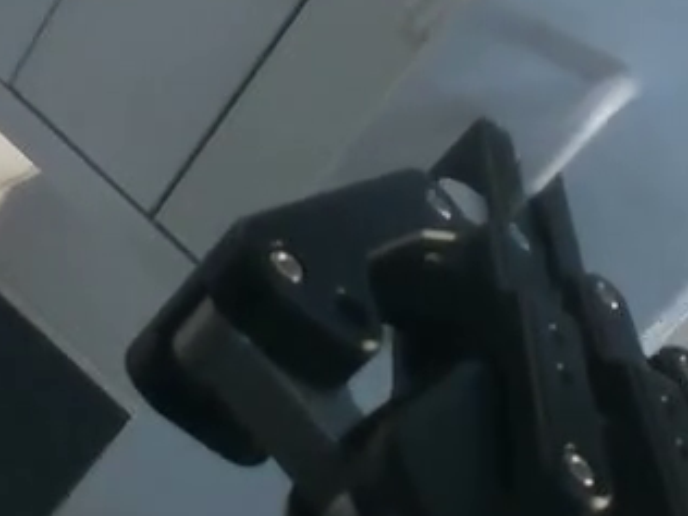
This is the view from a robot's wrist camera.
Please tell me the depth of the spot at pixel 70,286 as seen from the camera. Roughly is fine. Answer: 164 centimeters
Could you estimate how far the spot at pixel 44,473 is from the camera? Roughly is fine. Answer: 138 centimeters
depth from camera for the spot at pixel 197,123
Roughly is fine. Answer: 50 centimeters
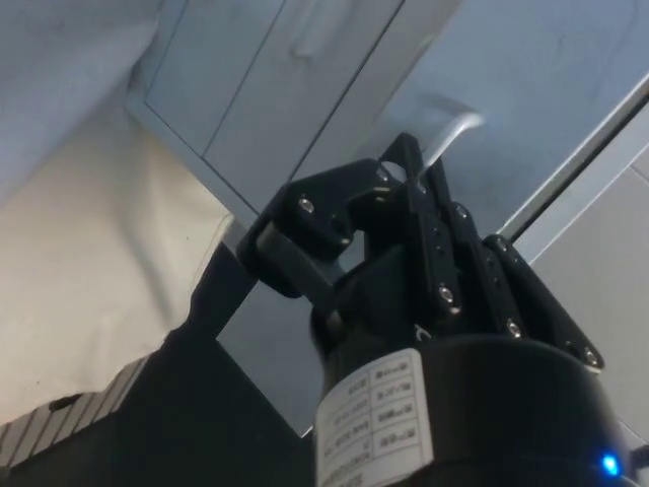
Please tell me the depth of the spot at pixel 199,357 as seen from the camera. Roughly is fine. Answer: 126 centimeters
Could you estimate how far the spot at pixel 331,80 is from the camera? Roughly is fine. Answer: 43 centimeters
depth from camera for the spot at pixel 135,140
Roughly is fine. Answer: 58 centimeters
